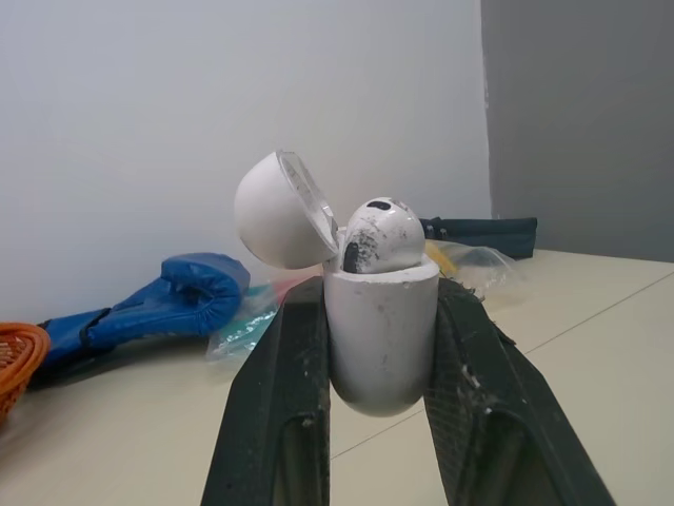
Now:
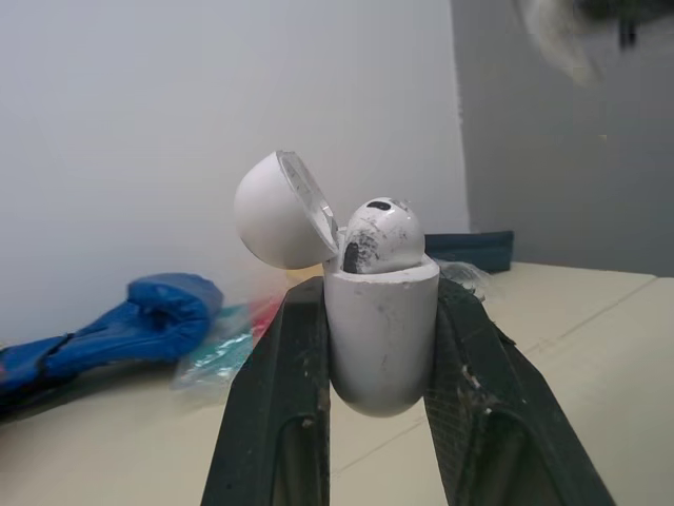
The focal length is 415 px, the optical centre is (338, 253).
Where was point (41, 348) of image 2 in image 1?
[82, 320]
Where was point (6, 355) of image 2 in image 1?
[50, 326]
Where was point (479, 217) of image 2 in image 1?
[503, 203]
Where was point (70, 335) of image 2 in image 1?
[108, 309]
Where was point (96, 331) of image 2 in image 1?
[132, 306]
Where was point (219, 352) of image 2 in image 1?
[248, 328]
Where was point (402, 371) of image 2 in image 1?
on the gripper
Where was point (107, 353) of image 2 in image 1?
[144, 327]
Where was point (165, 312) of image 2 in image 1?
[198, 289]
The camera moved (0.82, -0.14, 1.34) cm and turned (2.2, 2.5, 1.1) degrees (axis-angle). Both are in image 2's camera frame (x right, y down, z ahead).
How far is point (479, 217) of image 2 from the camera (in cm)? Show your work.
Same point in image 1: (503, 203)
Lens distortion: small
With the camera's turn undone = (503, 203) rotated by (-2.2, -2.5, -1.1) degrees = (481, 217)
Shift in x = 481 - 479 = 2 px, too small to triangulate
Depth by eye ≈ 90.3 cm
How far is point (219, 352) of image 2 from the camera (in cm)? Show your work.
Same point in image 1: (248, 328)
Lens distortion: small
With the camera's turn undone = (248, 328) rotated by (-2.2, -2.5, -1.1) degrees = (230, 347)
Shift in x = 230 - 219 = 11 px
Pixels from centre = 230 - 338 = -108 px
Depth = (focal length × move right - pixels from centre × move ahead) / shift = (415 × 0.82 - (-108) × 1.34) / 11 = (340.3 - (-144.72)) / 11 = 485.02 / 11 = 44.1 cm
